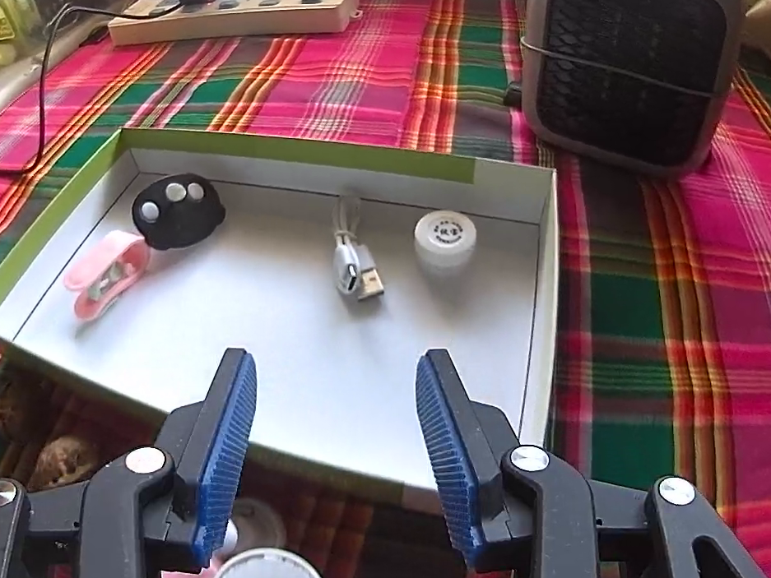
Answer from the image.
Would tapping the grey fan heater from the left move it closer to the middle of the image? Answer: no
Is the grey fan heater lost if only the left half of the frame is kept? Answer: yes
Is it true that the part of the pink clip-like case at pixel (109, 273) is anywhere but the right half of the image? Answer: yes
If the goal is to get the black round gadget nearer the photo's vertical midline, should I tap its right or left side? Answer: left
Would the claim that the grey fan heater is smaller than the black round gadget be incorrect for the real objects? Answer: yes
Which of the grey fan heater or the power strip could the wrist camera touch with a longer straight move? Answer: the power strip
